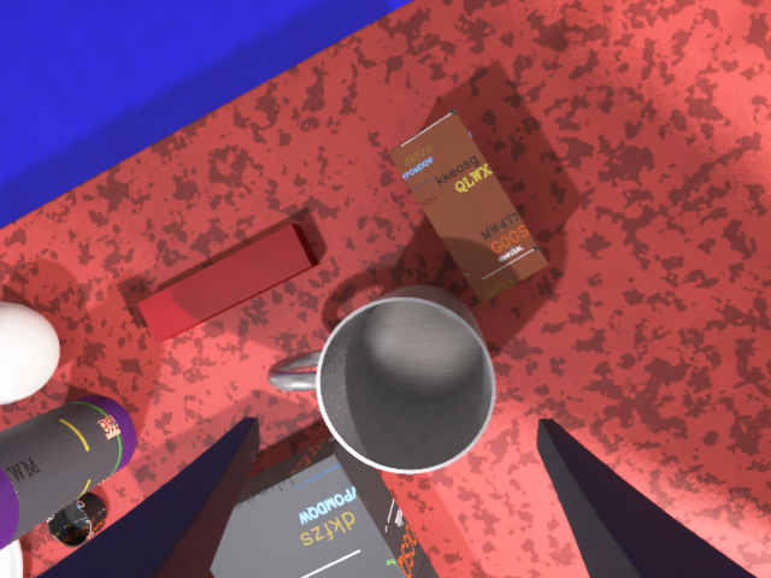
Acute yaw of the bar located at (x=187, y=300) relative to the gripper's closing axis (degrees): 26
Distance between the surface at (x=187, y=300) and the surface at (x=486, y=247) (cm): 19.3
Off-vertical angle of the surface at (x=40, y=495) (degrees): 0
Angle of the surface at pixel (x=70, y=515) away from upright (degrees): 89
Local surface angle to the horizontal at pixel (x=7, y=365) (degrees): 50
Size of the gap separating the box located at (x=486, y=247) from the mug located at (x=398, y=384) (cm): 0.8
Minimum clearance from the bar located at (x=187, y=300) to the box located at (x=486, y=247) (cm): 7.4
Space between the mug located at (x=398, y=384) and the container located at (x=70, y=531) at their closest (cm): 19.1
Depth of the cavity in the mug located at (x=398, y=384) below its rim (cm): 9.3
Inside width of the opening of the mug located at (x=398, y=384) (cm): 8.0
